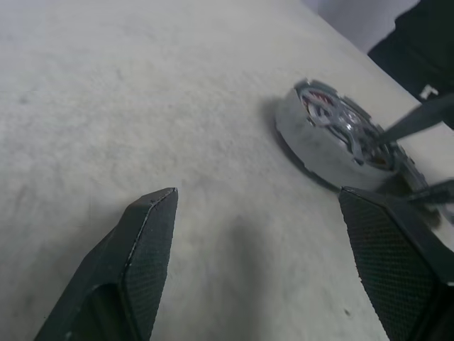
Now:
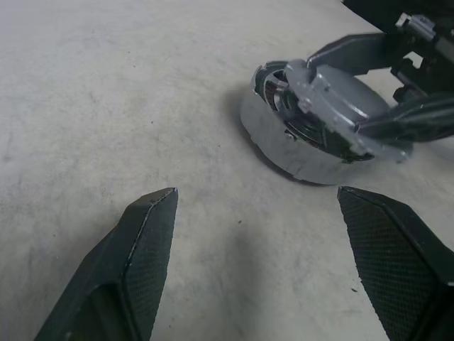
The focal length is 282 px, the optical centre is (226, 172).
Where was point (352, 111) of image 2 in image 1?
moved
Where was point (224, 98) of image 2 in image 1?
[257, 106]
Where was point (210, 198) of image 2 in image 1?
[231, 195]
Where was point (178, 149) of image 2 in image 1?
[205, 141]
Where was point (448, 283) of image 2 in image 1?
on the gripper
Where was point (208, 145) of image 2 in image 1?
[235, 145]
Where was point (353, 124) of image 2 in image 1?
moved
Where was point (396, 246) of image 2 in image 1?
on the gripper
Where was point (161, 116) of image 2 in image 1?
[193, 107]
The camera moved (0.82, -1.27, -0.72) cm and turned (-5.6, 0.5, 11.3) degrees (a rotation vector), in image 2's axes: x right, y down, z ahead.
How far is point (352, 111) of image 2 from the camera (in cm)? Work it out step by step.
Match in image 1: it moved, so can't triangulate
Depth ≈ 13.2 cm
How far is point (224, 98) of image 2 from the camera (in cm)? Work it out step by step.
Match in image 1: (257, 106)
Lens distortion: small
Without the rotation = (257, 106) rotated by (5.6, -0.5, -11.3) degrees = (239, 72)
Disparity in y = 72 − 98 = -26 px
Pixels from centre = 72 − 172 = -100 px
Depth = (focal length × move down − pixels from centre × move ahead) / disparity = (282 × (-1.27) − (-100) × (-0.72)) / (-26) = (-358.14 − 72) / (-26) = -430.14 / (-26) = 16.5 cm
